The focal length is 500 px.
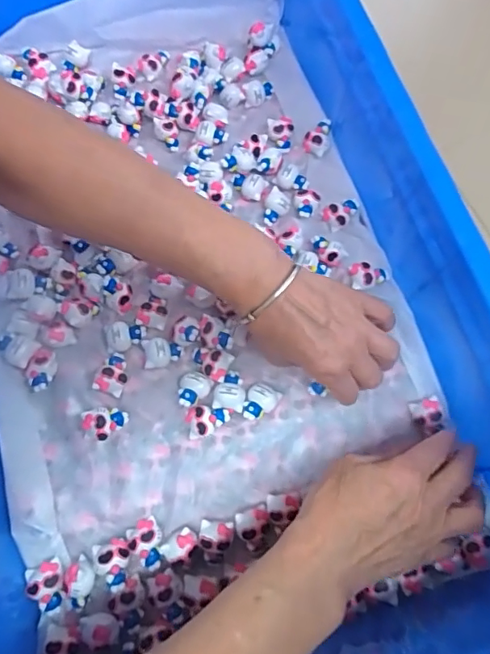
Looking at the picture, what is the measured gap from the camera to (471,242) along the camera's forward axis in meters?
0.34

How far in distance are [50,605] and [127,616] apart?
0.06m

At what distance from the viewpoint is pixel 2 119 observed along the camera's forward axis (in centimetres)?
26.5

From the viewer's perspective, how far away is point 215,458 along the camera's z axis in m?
0.41

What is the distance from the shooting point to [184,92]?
1.569ft

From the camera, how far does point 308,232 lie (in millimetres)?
465

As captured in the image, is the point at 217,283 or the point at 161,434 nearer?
the point at 217,283

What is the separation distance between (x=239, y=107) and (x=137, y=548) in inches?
16.54

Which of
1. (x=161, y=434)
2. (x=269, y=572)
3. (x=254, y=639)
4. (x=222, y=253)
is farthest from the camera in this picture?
(x=161, y=434)

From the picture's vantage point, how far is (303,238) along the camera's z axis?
0.46 m

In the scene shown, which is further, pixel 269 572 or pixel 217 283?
pixel 217 283

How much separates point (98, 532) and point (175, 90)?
402 mm

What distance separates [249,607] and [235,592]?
0.01 m

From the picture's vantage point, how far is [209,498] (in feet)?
1.33

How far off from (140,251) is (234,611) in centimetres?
21.4

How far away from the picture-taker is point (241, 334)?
432mm

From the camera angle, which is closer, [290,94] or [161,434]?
[161,434]

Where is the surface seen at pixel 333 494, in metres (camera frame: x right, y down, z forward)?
(0.055, 0.103, 0.317)

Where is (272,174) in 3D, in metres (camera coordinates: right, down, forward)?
(0.026, -0.150, 0.477)

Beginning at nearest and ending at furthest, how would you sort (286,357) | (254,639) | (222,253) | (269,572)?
1. (254,639)
2. (269,572)
3. (222,253)
4. (286,357)

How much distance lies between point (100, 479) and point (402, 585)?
24.1 cm

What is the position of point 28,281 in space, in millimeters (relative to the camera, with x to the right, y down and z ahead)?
(-185, -40, 427)

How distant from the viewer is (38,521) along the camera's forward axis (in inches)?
15.01
